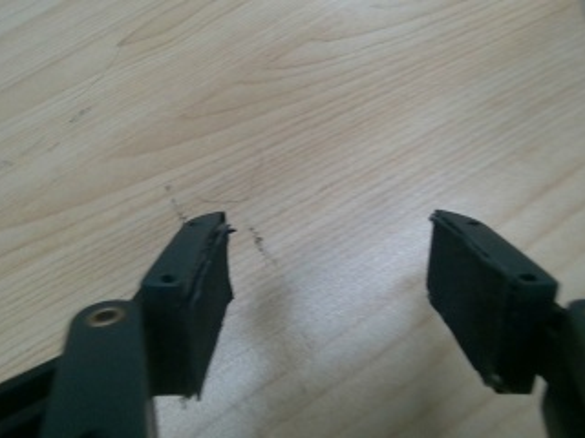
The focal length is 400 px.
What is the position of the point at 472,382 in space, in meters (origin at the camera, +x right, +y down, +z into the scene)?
(0.052, 0.048, 0.115)

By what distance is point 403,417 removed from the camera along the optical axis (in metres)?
0.114

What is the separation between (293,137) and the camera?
152 mm

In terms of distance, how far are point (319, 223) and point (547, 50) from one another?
0.110 meters

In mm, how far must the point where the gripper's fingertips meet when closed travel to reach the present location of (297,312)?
29

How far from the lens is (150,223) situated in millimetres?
148

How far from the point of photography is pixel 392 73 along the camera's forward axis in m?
0.156

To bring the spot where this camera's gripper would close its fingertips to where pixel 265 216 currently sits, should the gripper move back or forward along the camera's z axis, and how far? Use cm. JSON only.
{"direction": "forward", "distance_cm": 2.9}

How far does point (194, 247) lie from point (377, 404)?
2.94 inches

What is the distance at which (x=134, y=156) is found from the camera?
0.525 feet

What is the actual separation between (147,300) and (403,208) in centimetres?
9.4

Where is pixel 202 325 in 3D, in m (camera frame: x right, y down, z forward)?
(-0.018, 0.021, 0.077)

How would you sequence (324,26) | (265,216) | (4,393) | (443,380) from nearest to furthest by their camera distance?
1. (4,393)
2. (443,380)
3. (265,216)
4. (324,26)

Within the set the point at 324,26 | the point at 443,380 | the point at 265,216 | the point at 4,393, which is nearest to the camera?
the point at 4,393

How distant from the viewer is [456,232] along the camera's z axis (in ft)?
0.283

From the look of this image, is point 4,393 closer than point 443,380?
Yes

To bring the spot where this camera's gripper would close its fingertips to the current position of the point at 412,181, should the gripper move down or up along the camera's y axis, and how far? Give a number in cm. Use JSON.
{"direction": "up", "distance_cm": 2.1}

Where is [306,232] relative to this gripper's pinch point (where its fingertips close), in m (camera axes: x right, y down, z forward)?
(-0.004, -0.003, 0.025)

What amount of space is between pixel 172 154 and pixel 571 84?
0.151 m

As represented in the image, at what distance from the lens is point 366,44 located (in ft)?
0.532

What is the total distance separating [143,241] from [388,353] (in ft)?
0.308

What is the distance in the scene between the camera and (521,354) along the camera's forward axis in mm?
71

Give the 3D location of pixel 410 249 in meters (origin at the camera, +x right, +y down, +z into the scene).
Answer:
(0.039, 0.010, 0.131)

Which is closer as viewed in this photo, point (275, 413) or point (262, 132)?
point (275, 413)

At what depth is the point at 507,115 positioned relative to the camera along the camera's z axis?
0.469 feet

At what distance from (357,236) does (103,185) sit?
0.102 m

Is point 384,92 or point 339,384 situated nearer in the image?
point 339,384
